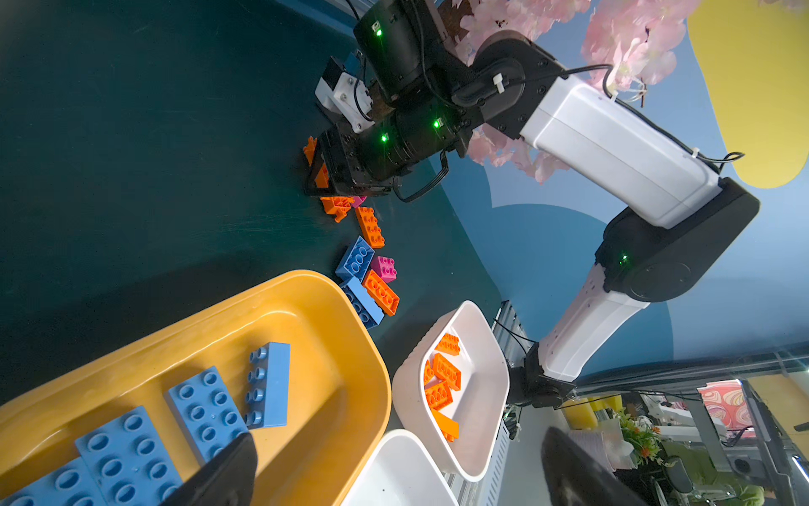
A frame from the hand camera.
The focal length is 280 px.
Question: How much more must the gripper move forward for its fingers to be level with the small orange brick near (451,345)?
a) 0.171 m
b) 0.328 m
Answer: b) 0.328 m

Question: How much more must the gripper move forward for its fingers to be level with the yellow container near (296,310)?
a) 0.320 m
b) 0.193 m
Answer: b) 0.193 m

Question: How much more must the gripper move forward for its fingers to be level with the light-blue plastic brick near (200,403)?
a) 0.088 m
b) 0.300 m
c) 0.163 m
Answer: a) 0.088 m

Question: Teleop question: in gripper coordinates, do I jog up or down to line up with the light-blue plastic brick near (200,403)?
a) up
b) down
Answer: b) down

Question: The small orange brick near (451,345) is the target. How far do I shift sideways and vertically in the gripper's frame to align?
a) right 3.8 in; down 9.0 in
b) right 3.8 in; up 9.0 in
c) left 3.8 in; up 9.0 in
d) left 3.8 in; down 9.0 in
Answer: a) right 3.8 in; down 9.0 in

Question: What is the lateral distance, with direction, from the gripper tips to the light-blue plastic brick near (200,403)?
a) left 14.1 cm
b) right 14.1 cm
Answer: a) left 14.1 cm

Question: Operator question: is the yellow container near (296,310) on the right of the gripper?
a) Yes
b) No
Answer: b) No

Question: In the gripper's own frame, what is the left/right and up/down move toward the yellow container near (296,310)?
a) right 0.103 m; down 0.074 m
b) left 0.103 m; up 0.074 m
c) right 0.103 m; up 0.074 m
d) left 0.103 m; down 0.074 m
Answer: d) left 0.103 m; down 0.074 m

